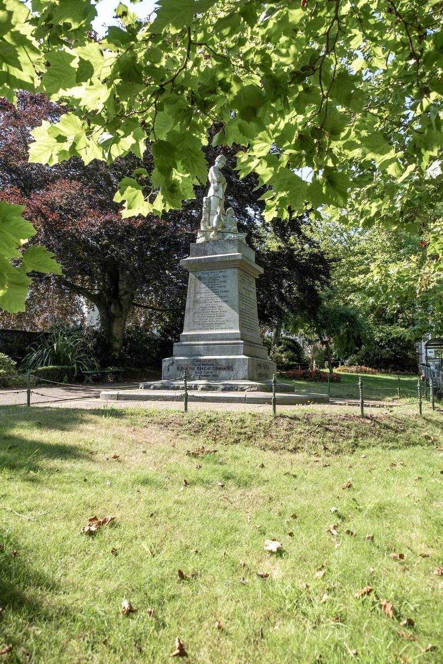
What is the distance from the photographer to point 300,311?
2162cm

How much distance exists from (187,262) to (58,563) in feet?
34.2

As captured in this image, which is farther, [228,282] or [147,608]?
[228,282]

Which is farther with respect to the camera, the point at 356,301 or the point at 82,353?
the point at 356,301

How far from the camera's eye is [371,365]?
37.3m

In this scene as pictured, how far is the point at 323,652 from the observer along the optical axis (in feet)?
7.43

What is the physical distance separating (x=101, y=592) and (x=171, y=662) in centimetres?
70

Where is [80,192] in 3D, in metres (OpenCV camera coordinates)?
(-6.09, -6.04, 18.86)

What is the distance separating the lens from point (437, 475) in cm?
545

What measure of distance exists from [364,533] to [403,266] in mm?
10845

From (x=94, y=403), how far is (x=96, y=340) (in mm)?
9782

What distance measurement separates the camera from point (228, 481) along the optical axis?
4.92 metres

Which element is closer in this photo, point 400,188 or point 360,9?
point 360,9

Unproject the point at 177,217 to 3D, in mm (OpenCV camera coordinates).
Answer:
(-1928, -5033, 19109)

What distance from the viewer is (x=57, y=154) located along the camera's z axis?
2.94 meters

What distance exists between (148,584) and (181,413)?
16.7 ft

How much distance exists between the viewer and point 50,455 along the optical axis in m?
5.25

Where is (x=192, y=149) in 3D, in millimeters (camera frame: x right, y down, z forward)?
(-175, -1122, 2676)

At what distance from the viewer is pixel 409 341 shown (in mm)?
33812

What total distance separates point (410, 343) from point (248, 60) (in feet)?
119

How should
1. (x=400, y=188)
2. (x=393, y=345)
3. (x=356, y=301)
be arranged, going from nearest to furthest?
(x=400, y=188), (x=356, y=301), (x=393, y=345)

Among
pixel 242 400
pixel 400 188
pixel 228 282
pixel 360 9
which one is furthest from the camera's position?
pixel 228 282

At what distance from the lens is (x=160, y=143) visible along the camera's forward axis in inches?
99.3
